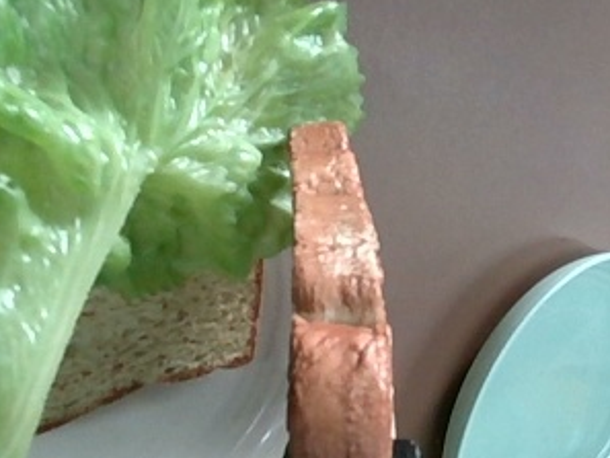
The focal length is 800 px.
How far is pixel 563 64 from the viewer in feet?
1.253

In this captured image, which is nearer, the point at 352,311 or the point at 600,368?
the point at 352,311

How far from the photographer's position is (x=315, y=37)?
240 mm

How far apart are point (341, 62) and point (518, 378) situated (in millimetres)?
250

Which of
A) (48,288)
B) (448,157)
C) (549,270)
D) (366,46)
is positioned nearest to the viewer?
(48,288)

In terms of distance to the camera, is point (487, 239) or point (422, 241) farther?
point (487, 239)

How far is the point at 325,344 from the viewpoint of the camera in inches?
5.42

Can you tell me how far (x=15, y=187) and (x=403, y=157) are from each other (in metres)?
0.187

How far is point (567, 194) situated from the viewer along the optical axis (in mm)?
416

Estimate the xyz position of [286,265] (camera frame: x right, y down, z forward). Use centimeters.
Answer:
(-0.6, 1.4, 30.9)

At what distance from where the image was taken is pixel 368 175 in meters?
0.332

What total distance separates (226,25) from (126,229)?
0.062 m

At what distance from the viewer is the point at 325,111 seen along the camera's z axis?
0.251 meters

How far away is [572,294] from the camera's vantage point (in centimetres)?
42.1

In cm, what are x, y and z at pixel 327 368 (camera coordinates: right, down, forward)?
(0.4, 2.3, 13.5)

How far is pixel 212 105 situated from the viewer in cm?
22.2

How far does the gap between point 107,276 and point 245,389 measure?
0.109m

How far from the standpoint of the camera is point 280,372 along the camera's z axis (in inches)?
12.69

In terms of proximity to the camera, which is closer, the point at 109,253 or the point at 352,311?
the point at 352,311

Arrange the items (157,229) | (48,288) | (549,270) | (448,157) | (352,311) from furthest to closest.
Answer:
(549,270), (448,157), (157,229), (48,288), (352,311)

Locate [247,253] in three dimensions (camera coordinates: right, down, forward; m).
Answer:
(-0.016, 0.007, 0.237)

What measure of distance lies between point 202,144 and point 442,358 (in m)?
0.219

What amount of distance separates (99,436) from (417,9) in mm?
202
